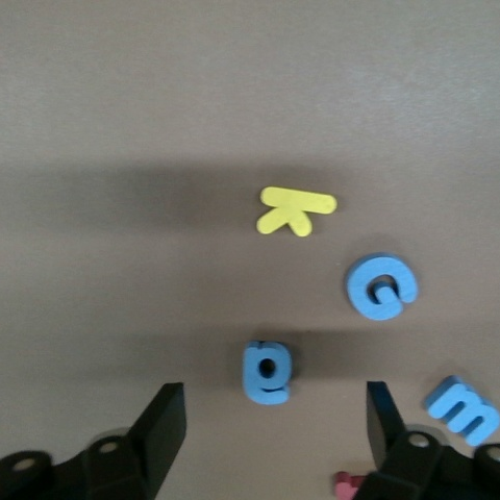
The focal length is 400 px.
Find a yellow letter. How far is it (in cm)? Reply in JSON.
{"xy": [295, 210], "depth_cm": 18.4}
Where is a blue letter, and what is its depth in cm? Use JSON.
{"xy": [268, 370], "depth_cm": 21.1}
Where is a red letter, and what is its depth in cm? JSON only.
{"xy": [349, 483], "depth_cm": 22.5}
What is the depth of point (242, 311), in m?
0.204
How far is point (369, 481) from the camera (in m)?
0.088
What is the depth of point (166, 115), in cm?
18.0
